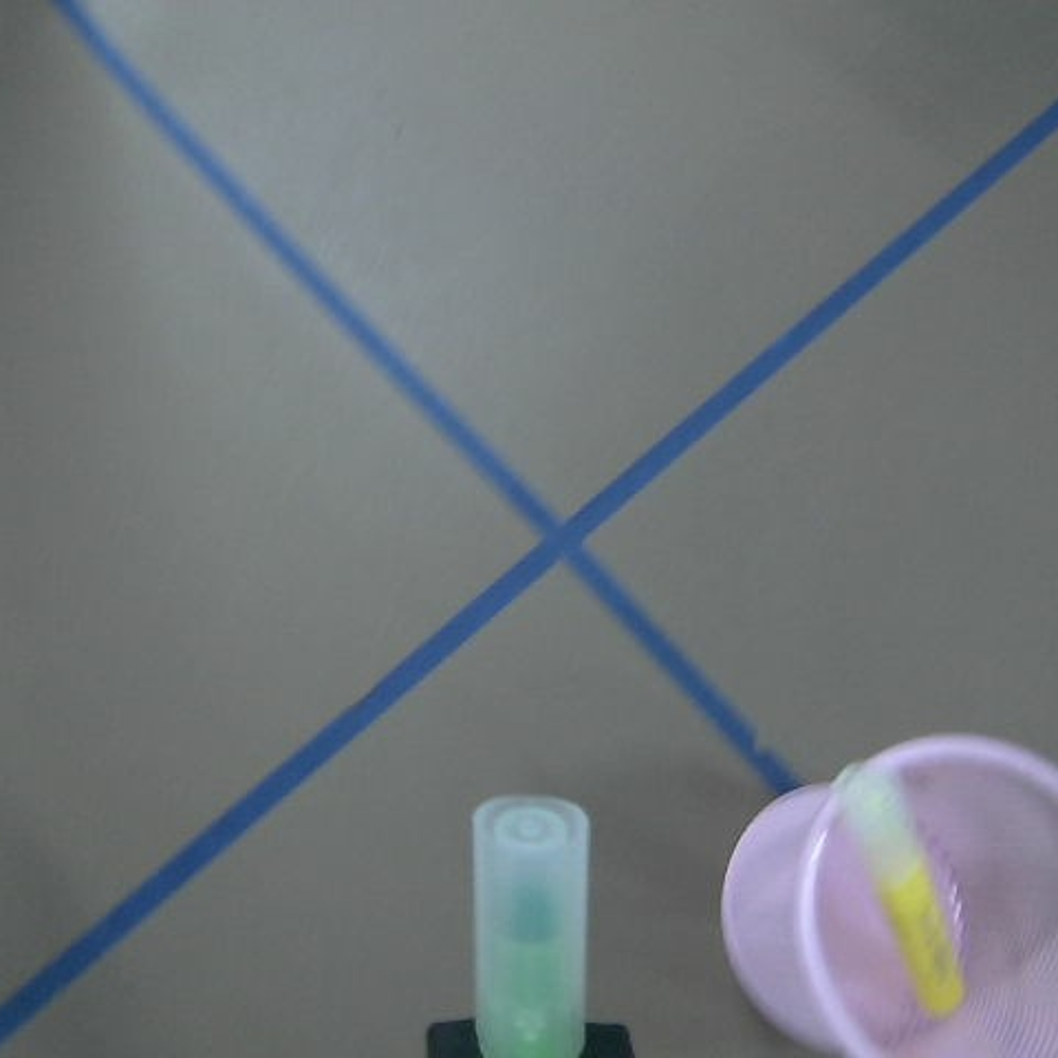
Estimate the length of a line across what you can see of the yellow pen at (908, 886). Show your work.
Actual span ~ 1.6 cm
Endpoints: (880, 898), (931, 878)
Apparent span = sqrt((931 - 880)**2 + (898 - 878)**2) = 55 px
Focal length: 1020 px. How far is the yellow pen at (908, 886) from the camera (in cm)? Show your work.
Distance from the camera = focal length * actual span / apparent span = 1020 * 1.6 / 55 = 29.7 cm
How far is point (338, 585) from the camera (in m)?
0.394
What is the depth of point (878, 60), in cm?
47.3
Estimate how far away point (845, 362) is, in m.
0.424
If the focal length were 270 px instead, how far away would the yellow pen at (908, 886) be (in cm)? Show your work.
Distance from the camera = focal length * actual span / apparent span = 270 * 1.6 / 55 = 7.9 cm
